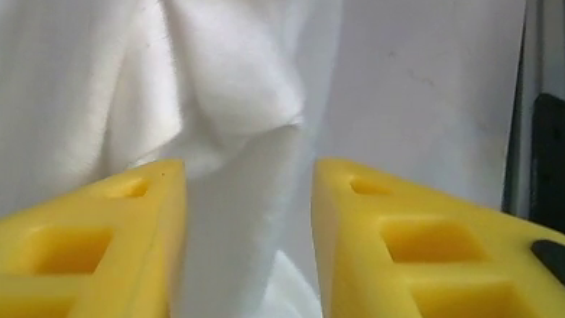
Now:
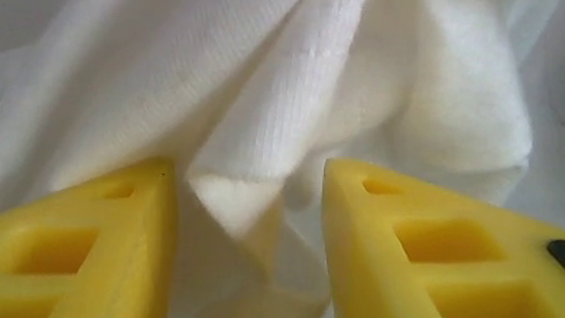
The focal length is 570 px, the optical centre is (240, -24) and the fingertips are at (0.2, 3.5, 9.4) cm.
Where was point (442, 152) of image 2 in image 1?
[231, 119]
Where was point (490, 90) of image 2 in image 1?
[248, 63]
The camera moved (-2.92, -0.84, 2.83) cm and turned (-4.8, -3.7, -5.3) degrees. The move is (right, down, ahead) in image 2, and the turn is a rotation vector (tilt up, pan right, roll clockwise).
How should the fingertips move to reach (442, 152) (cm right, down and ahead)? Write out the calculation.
Match in image 1: (231, 119)
Lens distortion: small
With the camera's turn undone = (231, 119) rotated by (4.8, 3.7, 5.3) degrees = (257, 70)
Shift in x = 257 - 442 = -185 px
Pixels from centre = 257 - 240 = 17 px
Depth = (focal length * move right - pixels from centre * move ahead) / shift = (570 * (-2.92) - 17 * 2.83) / (-185) = (-1664.4 - 48.11) / (-185) = -1712.51 / (-185) = 9.3 cm
Right of the camera = (x - centre x) * depth / focal length = (442 - 240) * 9.3 / 570 = 3.3 cm
Down from the camera = (y - centre y) * depth / focal length = (152 - (-24)) * 9.3 / 570 = 2.9 cm
Offset = (right, down, depth) - fingertips = (3.3, 2.9, 9.3) - (0.2, 3.5, 9.4) = (3.1, -0.6, -0.1) cm
Between the fingers? maybe
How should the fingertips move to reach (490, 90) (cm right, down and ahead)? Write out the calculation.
Match in image 1: (248, 63)
Lens distortion: small
With the camera's turn undone = (248, 63) rotated by (4.8, 3.7, 5.3) degrees = (279, 17)
Shift in x = 279 - 490 = -211 px
Pixels from centre = 279 - 240 = 39 px
Depth = (focal length * move right - pixels from centre * move ahead) / shift = (570 * (-2.92) - 39 * 2.83) / (-211) = (-1664.4 - 110.37) / (-211) = -1774.77 / (-211) = 8.4 cm
Right of the camera = (x - centre x) * depth / focal length = (490 - 240) * 8.4 / 570 = 3.7 cm
Down from the camera = (y - centre y) * depth / focal length = (90 - (-24)) * 8.4 / 570 = 1.7 cm
Offset = (right, down, depth) - fingertips = (3.7, 1.7, 8.4) - (0.2, 3.5, 9.4) = (3.5, -1.8, -1.0) cm
Between the fingers? no
